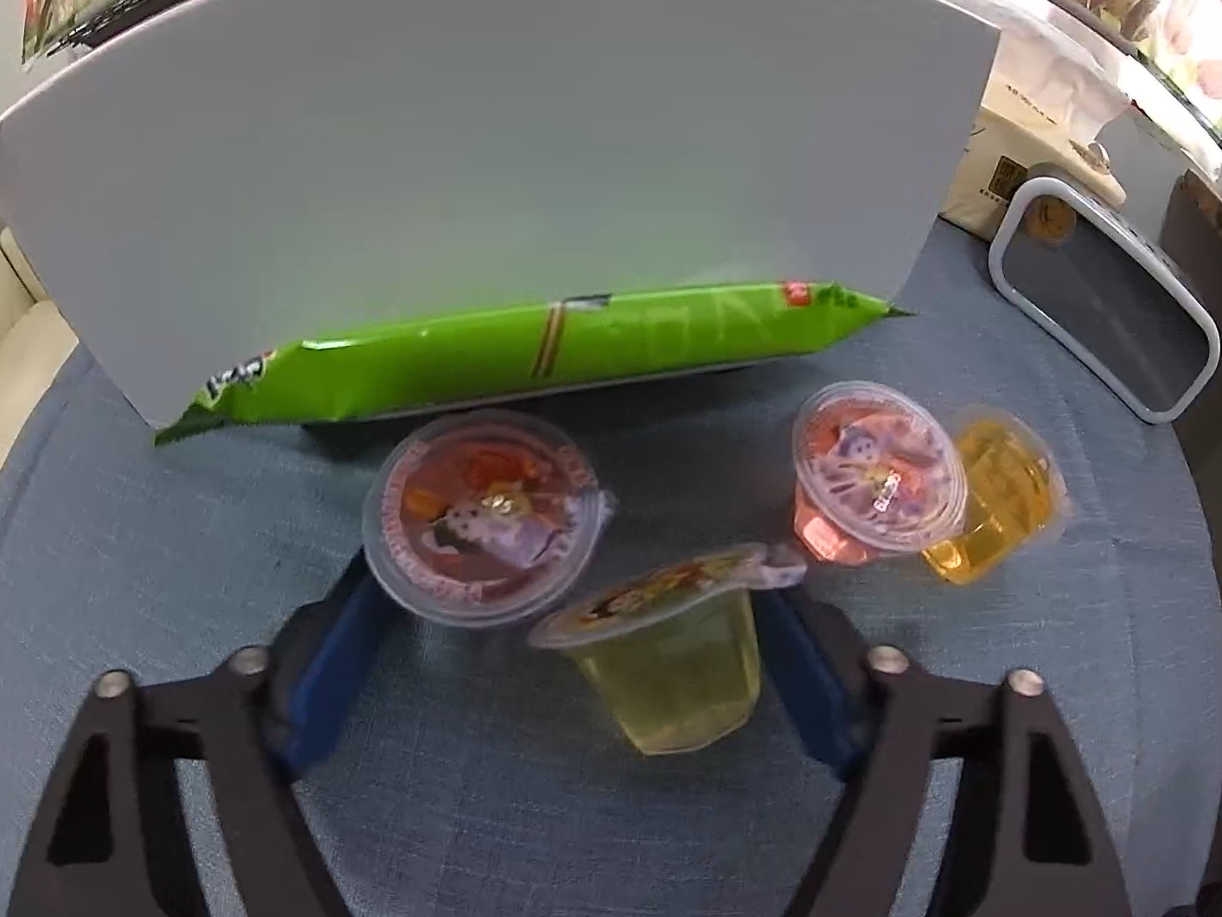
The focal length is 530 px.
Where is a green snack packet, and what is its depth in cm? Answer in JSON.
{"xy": [596, 339], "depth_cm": 8.8}
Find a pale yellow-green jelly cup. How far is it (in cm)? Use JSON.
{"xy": [677, 682], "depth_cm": 8.8}
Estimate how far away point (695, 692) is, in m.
0.088
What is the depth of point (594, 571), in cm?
12.2
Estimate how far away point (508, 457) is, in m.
0.106
